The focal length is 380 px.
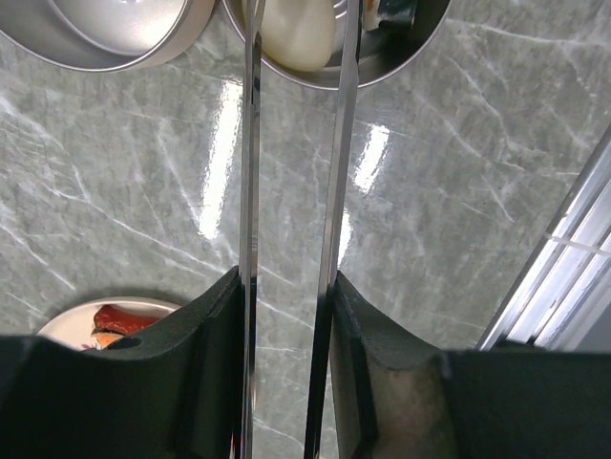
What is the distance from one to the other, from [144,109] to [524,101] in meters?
0.264

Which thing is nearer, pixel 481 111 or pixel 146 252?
pixel 481 111

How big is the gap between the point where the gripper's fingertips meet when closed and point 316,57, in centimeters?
12.5

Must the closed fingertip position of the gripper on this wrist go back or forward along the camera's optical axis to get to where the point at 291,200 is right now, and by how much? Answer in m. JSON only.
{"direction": "forward", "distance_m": 0.136}

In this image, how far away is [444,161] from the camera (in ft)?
0.907

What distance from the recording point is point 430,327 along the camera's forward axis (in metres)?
0.343

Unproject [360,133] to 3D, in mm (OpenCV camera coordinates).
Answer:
(40, -70, 266)

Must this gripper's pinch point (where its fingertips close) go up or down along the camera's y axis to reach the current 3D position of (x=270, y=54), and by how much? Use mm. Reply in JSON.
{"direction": "up", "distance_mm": 114}

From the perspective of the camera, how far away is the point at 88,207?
28.3 centimetres

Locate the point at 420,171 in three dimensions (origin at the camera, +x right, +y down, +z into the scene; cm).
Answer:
(8.7, -4.5, 27.9)

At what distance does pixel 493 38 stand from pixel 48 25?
0.890ft

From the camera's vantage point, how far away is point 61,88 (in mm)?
247

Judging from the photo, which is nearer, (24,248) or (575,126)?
(575,126)

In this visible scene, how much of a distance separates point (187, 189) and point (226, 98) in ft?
0.242

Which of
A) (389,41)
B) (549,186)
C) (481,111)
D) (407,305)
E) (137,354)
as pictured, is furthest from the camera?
(407,305)

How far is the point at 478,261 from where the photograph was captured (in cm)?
31.4

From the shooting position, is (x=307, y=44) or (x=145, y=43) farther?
(x=145, y=43)

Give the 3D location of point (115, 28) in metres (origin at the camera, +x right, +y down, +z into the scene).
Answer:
(-0.116, -0.125, 0.227)

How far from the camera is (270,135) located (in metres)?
0.264

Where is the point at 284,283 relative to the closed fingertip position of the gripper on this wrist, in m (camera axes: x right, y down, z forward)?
(-0.011, 0.026, 0.168)

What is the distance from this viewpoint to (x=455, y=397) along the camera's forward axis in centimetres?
3.2

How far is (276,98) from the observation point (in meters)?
0.254

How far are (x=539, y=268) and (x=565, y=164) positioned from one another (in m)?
0.090

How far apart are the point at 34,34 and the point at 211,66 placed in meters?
0.095

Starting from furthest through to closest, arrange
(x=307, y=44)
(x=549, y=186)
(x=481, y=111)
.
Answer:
1. (x=549, y=186)
2. (x=481, y=111)
3. (x=307, y=44)

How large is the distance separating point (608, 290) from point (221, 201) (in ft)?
1.133

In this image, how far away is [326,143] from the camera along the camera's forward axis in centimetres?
26.8
